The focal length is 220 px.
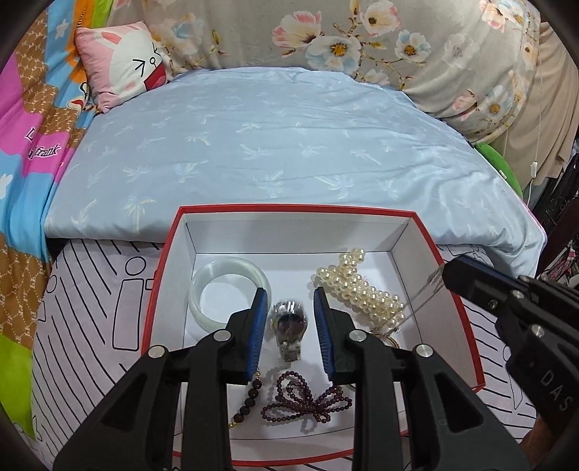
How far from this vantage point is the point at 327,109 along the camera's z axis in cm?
48.5

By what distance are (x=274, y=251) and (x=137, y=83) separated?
738 mm

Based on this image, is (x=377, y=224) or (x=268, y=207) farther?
(x=377, y=224)

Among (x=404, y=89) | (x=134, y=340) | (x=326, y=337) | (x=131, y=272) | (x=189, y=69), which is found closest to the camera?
(x=326, y=337)

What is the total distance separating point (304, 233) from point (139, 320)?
0.588 ft

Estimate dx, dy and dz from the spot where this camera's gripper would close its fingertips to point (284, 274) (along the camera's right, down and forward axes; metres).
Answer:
(-0.005, 0.003, 0.084)

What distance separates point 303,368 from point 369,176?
251 millimetres

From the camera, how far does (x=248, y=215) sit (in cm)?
18.8

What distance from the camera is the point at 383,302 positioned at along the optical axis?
0.595 ft

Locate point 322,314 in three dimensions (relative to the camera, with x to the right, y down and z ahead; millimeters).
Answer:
(15, 36, 96)

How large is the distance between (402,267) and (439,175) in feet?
0.833

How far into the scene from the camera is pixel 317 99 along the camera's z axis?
1.774 feet

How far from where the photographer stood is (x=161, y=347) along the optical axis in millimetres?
66

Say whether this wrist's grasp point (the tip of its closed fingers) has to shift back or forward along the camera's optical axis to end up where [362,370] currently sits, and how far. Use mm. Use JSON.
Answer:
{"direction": "back", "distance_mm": 70}

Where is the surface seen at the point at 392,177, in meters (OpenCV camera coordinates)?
(0.152, -0.086, 0.299)

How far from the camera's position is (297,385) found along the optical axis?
14.4 centimetres

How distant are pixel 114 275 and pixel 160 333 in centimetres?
12.1

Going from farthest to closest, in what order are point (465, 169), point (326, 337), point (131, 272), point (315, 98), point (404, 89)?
1. point (404, 89)
2. point (315, 98)
3. point (465, 169)
4. point (131, 272)
5. point (326, 337)

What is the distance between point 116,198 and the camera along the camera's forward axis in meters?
0.205

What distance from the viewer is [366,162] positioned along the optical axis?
317mm

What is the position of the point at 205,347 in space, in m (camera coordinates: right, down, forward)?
(-0.031, 0.041, 0.069)

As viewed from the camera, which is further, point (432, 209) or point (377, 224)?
point (432, 209)

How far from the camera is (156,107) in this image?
15.96 inches

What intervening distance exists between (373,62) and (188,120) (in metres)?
0.804

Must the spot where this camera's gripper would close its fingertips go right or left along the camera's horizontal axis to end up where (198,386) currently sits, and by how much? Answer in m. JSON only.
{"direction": "left", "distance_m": 0.026}

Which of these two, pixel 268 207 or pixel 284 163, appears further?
pixel 284 163

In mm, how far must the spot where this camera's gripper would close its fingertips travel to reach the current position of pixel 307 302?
74
